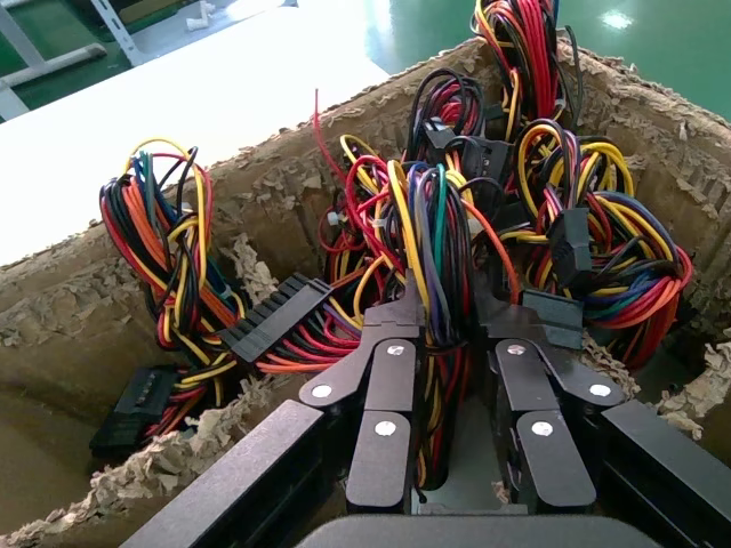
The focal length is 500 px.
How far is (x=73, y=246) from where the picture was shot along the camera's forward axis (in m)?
0.212

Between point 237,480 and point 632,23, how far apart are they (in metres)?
2.104

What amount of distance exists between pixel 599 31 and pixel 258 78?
1494mm

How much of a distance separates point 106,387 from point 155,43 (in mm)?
1461

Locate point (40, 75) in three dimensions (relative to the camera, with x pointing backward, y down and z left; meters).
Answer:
(-2.161, -0.809, 1.318)

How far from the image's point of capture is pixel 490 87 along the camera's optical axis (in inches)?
9.85

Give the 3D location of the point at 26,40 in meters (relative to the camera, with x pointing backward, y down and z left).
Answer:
(-2.099, -0.923, 1.329)

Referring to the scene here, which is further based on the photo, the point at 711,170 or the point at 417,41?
the point at 417,41

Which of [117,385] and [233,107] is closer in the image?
[117,385]

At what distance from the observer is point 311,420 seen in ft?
0.301

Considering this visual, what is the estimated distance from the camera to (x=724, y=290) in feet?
0.656

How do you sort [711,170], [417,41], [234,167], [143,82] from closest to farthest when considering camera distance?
1. [711,170]
2. [234,167]
3. [143,82]
4. [417,41]

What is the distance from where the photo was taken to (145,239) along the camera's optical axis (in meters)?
0.177

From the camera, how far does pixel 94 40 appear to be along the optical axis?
224.6cm

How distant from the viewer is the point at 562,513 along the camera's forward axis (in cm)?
7.0

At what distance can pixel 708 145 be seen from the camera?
7.16 inches

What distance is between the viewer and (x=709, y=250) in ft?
0.650

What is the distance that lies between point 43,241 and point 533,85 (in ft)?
2.051

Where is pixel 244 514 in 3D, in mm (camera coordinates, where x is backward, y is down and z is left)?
(-78, 37, 18)

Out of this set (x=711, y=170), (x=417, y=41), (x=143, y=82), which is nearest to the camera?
(x=711, y=170)

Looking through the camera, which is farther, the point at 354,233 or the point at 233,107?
the point at 233,107

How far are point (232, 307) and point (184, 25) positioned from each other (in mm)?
1535

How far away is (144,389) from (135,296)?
0.045 metres
